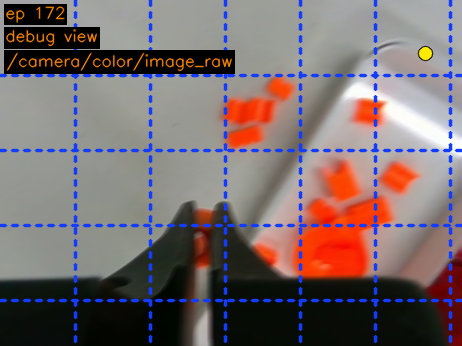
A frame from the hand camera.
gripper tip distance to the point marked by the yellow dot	184 millimetres
